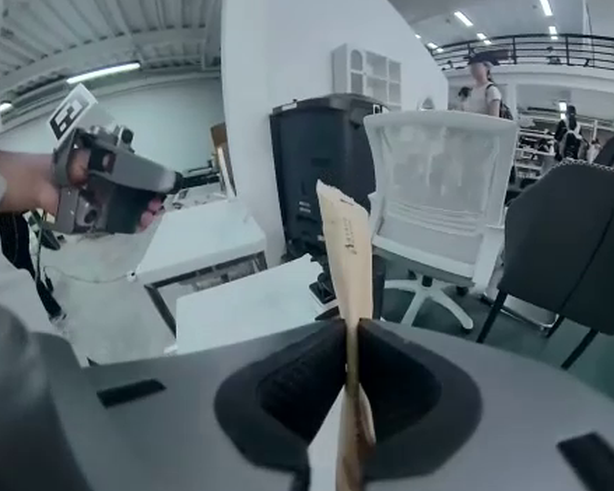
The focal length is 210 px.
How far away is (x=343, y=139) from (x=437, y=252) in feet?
2.27

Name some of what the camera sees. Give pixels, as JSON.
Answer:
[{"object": "tan sachet", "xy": [343, 244]}]

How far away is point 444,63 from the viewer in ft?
10.89

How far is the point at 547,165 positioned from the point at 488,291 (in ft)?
13.74

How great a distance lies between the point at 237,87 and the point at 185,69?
3052 mm

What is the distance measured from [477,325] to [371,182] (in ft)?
3.05

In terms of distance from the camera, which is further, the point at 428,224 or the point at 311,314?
the point at 428,224

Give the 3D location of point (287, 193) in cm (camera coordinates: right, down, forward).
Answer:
(-13.3, -33.2, 135.2)

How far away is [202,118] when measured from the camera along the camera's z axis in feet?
10.17

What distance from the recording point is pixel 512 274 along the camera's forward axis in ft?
1.31

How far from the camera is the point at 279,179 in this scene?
1354mm

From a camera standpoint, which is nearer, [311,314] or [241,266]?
[311,314]

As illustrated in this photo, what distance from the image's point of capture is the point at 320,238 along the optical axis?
1.26 meters

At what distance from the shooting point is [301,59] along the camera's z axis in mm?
1730

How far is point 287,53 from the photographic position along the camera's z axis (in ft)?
5.42

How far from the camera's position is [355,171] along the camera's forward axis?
3.369ft

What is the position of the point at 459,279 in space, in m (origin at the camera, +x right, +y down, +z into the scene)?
(0.470, 0.120, 0.555)

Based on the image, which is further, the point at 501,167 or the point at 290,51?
the point at 290,51
